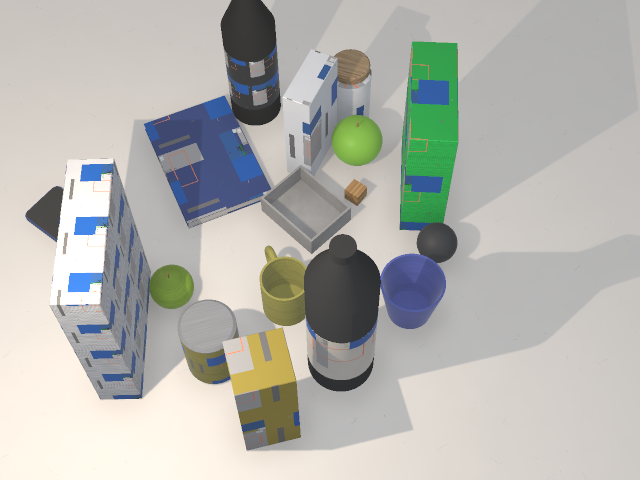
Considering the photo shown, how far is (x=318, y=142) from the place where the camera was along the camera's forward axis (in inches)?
57.55

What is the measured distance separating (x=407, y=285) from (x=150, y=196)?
40.2 centimetres

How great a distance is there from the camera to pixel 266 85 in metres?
1.484

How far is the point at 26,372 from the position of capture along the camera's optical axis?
1.359 metres

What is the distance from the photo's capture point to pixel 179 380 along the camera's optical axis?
53.19 inches

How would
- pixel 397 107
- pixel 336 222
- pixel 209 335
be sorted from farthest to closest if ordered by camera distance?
pixel 397 107
pixel 336 222
pixel 209 335

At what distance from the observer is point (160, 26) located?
1.659m

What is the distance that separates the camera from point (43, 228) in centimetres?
146.1

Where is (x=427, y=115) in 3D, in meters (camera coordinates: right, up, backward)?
(0.136, 0.158, -1.288)

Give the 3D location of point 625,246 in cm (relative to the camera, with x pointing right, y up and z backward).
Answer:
(43.4, -0.9, -144.6)

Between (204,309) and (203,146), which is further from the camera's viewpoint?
(203,146)

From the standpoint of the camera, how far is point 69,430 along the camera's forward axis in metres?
1.318

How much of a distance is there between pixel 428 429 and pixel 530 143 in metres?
0.483

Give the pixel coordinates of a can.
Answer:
[207,338]

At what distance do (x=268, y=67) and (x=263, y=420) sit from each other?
0.518 metres

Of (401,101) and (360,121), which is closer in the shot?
(360,121)

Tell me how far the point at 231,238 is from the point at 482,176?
0.382 meters

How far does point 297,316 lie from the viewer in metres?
1.372
